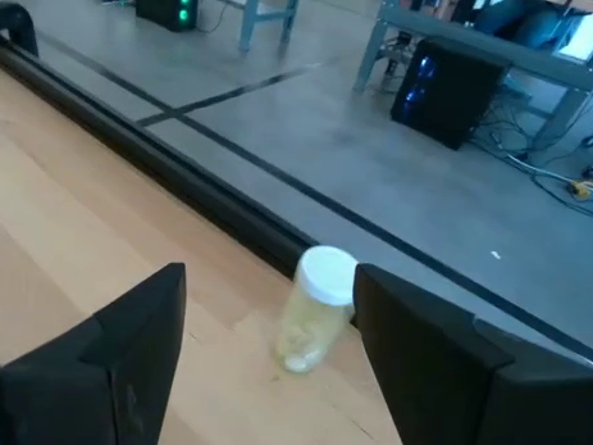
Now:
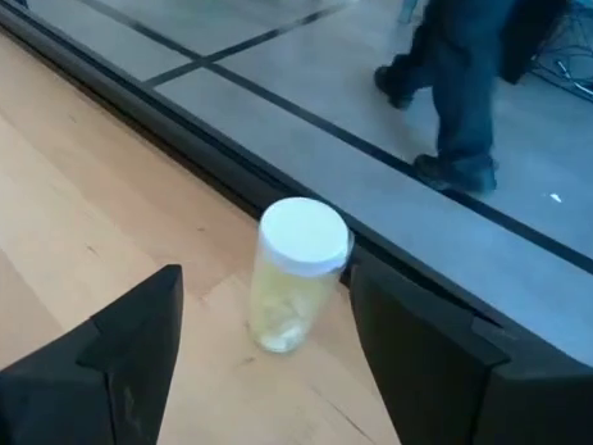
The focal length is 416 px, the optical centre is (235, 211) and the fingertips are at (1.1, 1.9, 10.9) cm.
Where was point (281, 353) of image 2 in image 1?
[302, 373]
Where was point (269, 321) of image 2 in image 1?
[292, 346]
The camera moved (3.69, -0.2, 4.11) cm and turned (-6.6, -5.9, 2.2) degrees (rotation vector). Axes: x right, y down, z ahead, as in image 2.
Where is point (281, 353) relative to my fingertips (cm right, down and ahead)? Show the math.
In image 1: (302, 373)
Lens distortion: small
Without the rotation = (302, 373) rotated by (6.6, 5.9, -2.2) degrees = (349, 319)
Parallax in x = 349 - 281 = 68 px
Pixels from centre = 349 - 235 = 114 px
Depth = (focal length · move right - pixels from centre · move ahead) / parallax = (416 · 3.69 - 114 · 4.11) / 68 = (1535.04 - 468.54) / 68 = 1066.5 / 68 = 15.7 cm
Right of the camera = (x - centre x) · depth / focal length = (281 - 235) · 15.7 / 416 = 1.7 cm
Down from the camera = (y - centre y) · depth / focal length = (353 - 211) · 15.7 / 416 = 5.4 cm
Offset = (right, down, depth) - fingertips = (1.7, 5.4, 15.7) - (1.1, 1.9, 10.9) = (0.6, 3.5, 4.8) cm
Would the fingertips close on that exact spot? no
